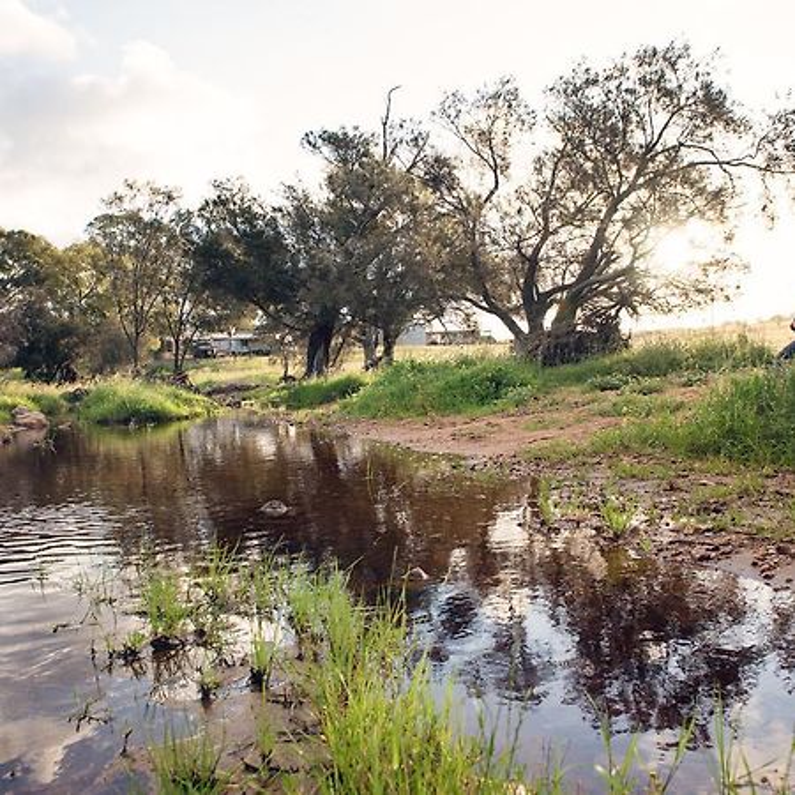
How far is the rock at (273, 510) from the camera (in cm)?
989.1
